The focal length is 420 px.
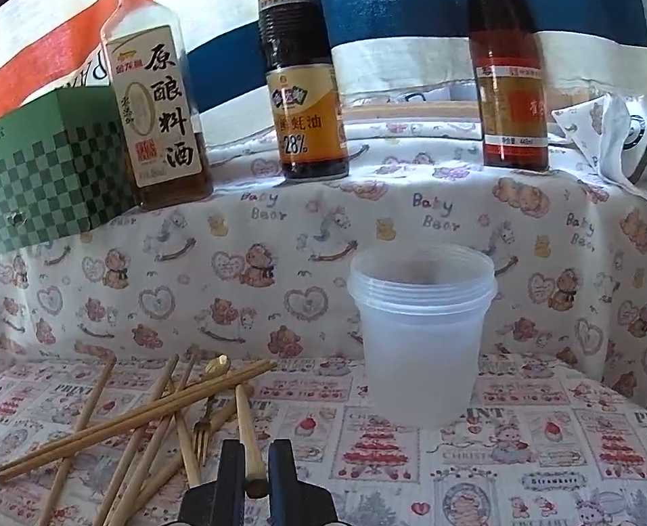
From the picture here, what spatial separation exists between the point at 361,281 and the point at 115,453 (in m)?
0.21

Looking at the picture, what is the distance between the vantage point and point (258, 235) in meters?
0.33

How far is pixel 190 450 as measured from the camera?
238 mm

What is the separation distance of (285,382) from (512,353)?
205 mm

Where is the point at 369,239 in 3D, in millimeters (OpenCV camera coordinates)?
(36, -19, 326)

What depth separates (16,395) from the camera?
33.0 cm

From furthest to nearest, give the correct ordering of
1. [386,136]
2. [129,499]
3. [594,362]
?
[386,136], [594,362], [129,499]

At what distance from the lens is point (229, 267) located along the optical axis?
0.34 m

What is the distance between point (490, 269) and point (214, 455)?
0.715 ft

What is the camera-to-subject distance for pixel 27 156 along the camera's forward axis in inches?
11.60

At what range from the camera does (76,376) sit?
361 mm

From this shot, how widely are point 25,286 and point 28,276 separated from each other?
15 millimetres

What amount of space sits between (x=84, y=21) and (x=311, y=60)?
286 mm

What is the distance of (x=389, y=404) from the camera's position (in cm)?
26.8

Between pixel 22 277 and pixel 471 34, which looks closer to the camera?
pixel 471 34

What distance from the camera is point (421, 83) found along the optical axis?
30.3 cm

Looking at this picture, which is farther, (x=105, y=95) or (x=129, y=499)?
(x=105, y=95)

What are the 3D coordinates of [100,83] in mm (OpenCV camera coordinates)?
(-230, -211, 381)

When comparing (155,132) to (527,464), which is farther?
(155,132)

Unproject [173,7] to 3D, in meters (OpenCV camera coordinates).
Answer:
(-0.129, -0.257, 0.331)

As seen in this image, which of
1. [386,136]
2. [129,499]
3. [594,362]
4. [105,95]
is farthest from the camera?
[386,136]

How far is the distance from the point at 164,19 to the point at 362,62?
17.0 cm

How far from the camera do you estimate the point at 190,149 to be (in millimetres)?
337
